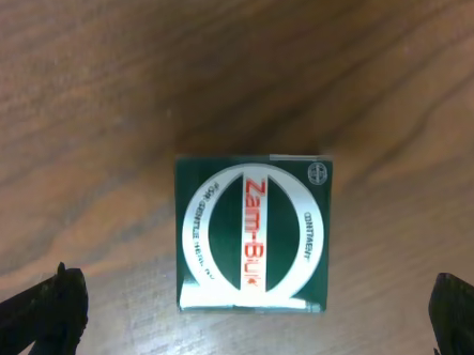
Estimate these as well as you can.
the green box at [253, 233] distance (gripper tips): 43 mm.
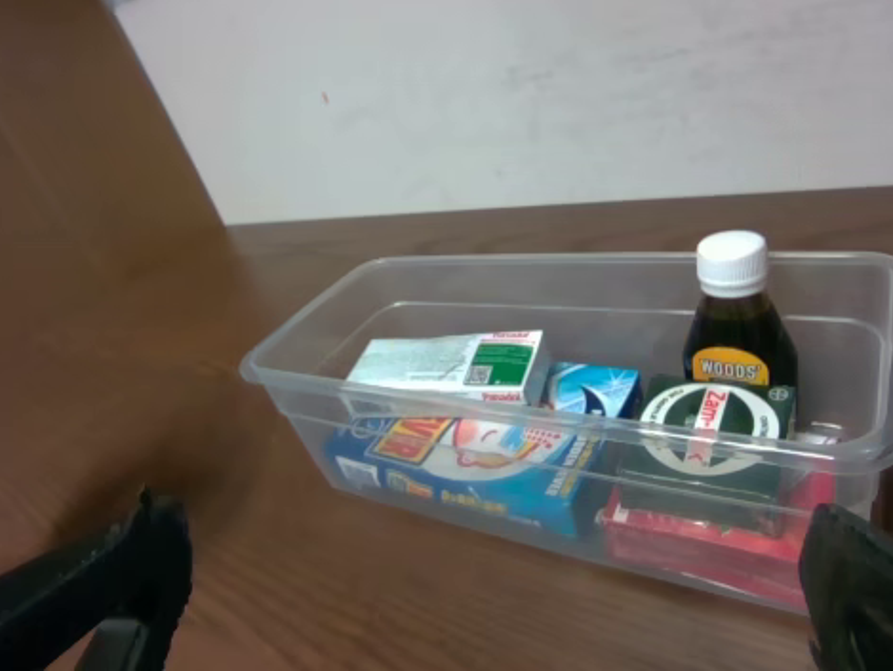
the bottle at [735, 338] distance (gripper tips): 221 mm.
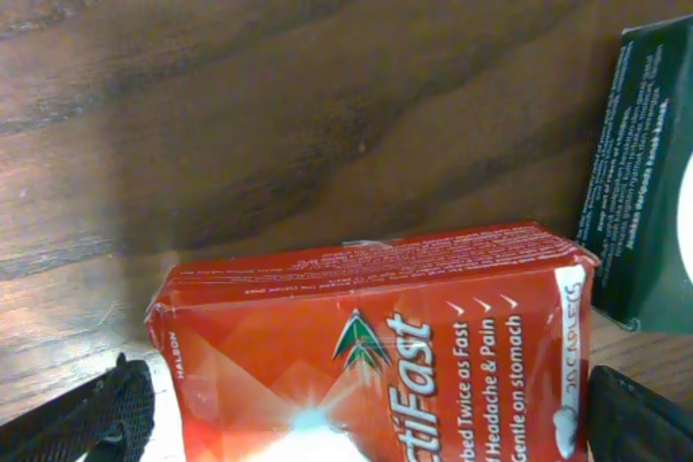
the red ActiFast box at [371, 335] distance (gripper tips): 23 mm.
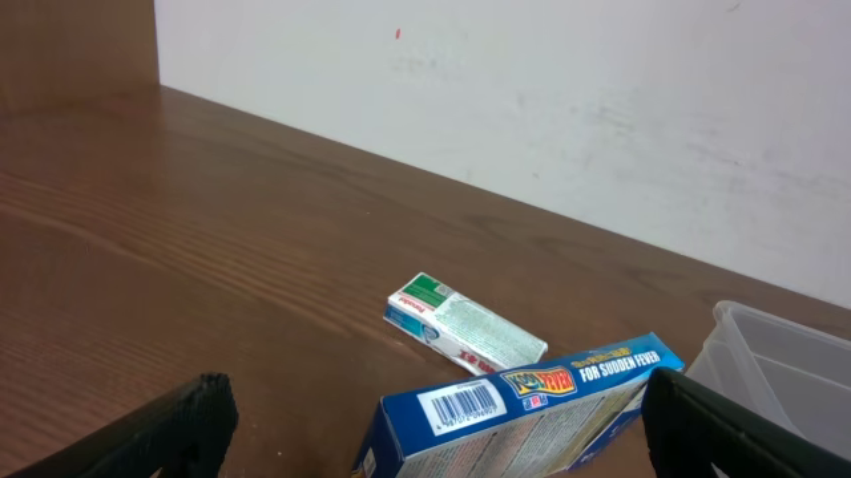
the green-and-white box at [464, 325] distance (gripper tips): 235 mm.
